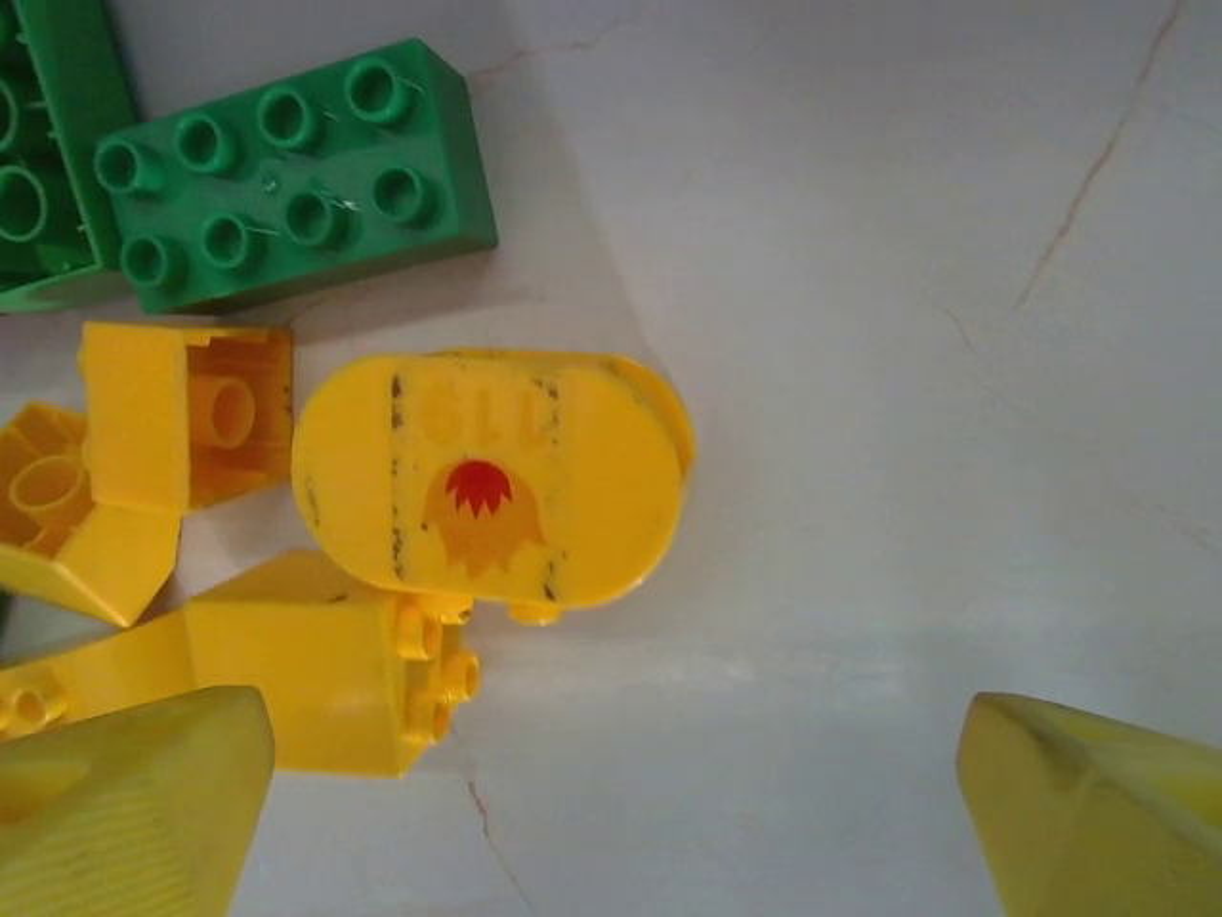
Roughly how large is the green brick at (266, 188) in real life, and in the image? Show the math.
True size ≈ 6.5 cm
Edge pixels: (120, 224), (474, 137)
Size in the image = √((474 - 120)² + (224 - 137)²) = 365 px
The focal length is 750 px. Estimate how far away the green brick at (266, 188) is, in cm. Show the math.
Depth = focal length · true size / size in the image = 750 · 6.5 / 365 = 13.4 cm
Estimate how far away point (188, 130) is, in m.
0.123
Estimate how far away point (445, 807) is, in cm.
16.3
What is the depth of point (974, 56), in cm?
12.1
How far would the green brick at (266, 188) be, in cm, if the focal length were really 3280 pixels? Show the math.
Depth = focal length · true size / size in the image = 3280 · 6.5 / 365 = 58.4 cm
